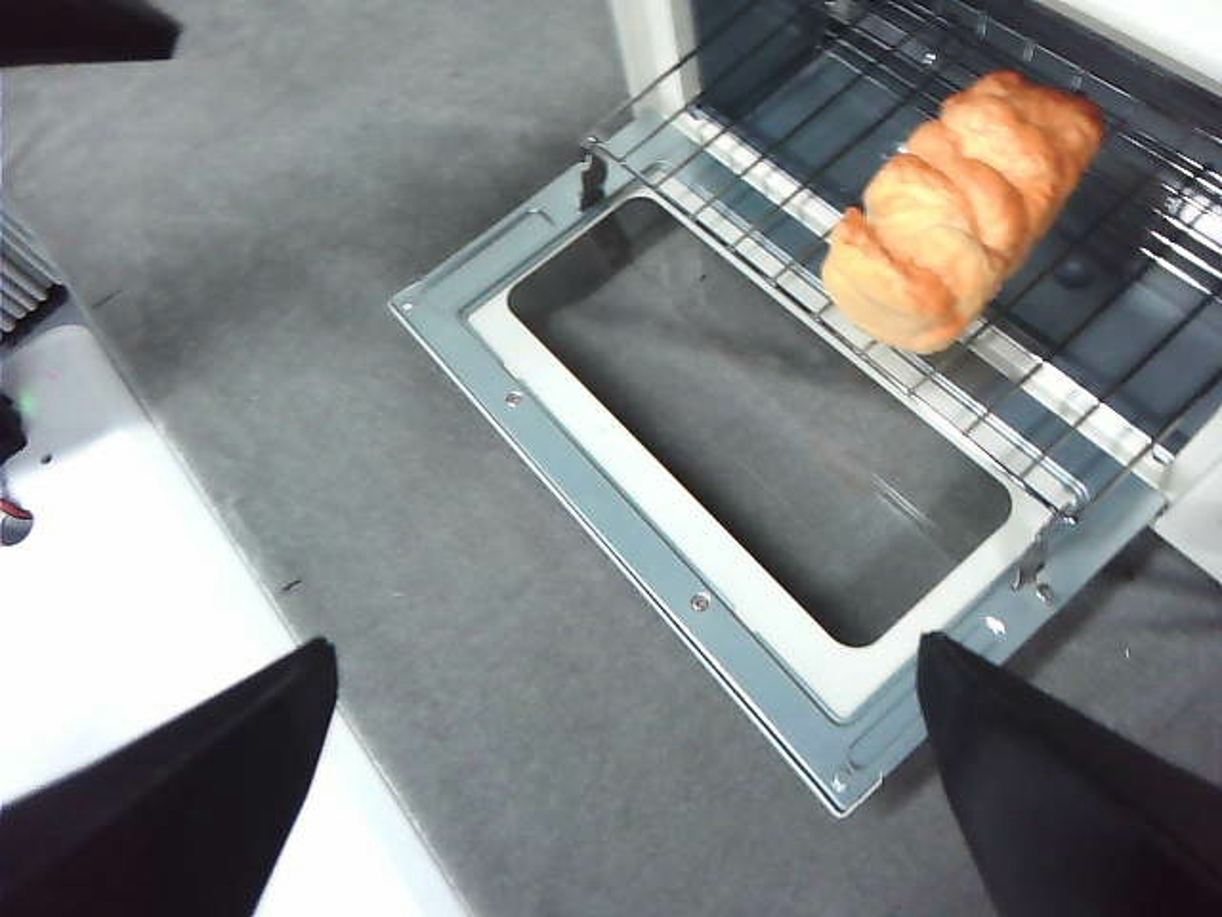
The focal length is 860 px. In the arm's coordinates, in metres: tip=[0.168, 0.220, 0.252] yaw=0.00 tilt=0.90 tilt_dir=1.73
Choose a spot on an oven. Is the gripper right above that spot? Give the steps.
Oven: at (821, 495)
Going straight down, the gripper lands at: (746, 838)
Gap right in the image ≈ 0.042 m
Gap up in the image ≈ 0.137 m
Image right, in the arm's axes = (cos(yaw), sin(yaw)) = (cos(0.00), sin(0.00)) = (1.000, 0.000)
Image up, in the arm's axes = (-sin(yaw), cos(yaw)) = (0.000, 1.000)
Move = gap right * image right + gap up * image up = 0.042 * (1.000, 0.000) + 0.137 * (0.000, 1.000) = (0.042, 0.137) m
New position = tip + move = (0.168, 0.220) + (0.042, 0.137) = (0.210, 0.357) m
Length of the move = sqrt(0.042^2 + 0.137^2) = 0.143 m
Lined up (within 0.02 m)? 0.143 >= 0.02, so no
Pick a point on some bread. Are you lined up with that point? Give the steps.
Bread: at (982, 180)
Going straight down, the gripper lands at: (746, 838)
Gap right in the image ≈ 0.097 m
Gap up in the image ≈ 0.183 m
Image right, in the arm's axes = (cos(yaw), sin(yaw)) = (cos(0.00), sin(0.00)) = (1.000, 0.000)
Image up, in the arm's axes = (-sin(yaw), cos(yaw)) = (0.000, 1.000)
Move = gap right * image right + gap up * image up = 0.097 * (1.000, 0.000) + 0.183 * (0.000, 1.000) = (0.097, 0.183) m
New position = tip + move = (0.168, 0.220) + (0.097, 0.183) = (0.265, 0.403) m
Length of the move = sqrt(0.097^2 + 0.183^2) = 0.207 m
Lined up (within 0.02 m)? 0.207 >= 0.02, so no
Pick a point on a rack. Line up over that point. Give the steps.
Rack: at (1020, 392)
Going straight down, the gripper lands at: (746, 838)
Gap right in the image ≈ 0.120 m
Gap up in the image ≈ 0.155 m
Image right, in the arm's axes = (cos(yaw), sin(yaw)) = (cos(0.00), sin(0.00)) = (1.000, 0.000)
Image up, in the arm's axes = (-sin(yaw), cos(yaw)) = (0.000, 1.000)
Move = gap right * image right + gap up * image up = 0.120 * (1.000, 0.000) + 0.155 * (0.000, 1.000) = (0.120, 0.155) m
New position = tip + move = (0.168, 0.220) + (0.120, 0.155) = (0.288, 0.375) m
Length of the move = sqrt(0.120^2 + 0.155^2) = 0.196 m
Already lined up (within 0.02 m)? 0.196 >= 0.02, so no
